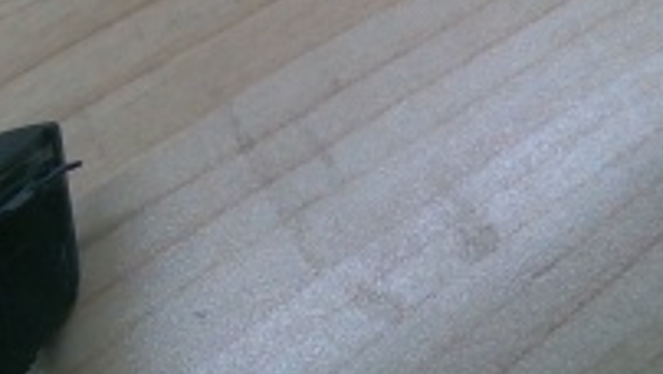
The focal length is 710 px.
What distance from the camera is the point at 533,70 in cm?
11.0

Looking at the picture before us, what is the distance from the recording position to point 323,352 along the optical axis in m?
0.10

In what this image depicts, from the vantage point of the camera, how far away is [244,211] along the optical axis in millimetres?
104

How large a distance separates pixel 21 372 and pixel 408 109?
0.06 m

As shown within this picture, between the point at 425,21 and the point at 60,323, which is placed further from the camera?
the point at 425,21

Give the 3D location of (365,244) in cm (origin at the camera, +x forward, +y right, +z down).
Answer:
(10.1, 0.5, 0.8)

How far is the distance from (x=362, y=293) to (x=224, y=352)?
20 mm

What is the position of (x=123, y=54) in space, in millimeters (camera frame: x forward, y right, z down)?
(113, -33, -21)

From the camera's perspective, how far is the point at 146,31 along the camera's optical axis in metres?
0.12

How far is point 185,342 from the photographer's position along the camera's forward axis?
98mm

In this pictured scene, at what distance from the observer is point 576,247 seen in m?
0.10

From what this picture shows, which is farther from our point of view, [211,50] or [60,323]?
[211,50]

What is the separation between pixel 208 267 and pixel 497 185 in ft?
0.14

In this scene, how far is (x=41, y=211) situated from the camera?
0.258 feet

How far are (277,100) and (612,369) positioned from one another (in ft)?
0.20

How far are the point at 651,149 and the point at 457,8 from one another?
37 mm

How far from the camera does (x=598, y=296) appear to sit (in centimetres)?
9.8

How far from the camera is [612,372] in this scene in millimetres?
95

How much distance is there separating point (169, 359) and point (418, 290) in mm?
34

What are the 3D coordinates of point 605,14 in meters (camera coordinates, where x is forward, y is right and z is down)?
(0.113, 0.045, -0.028)
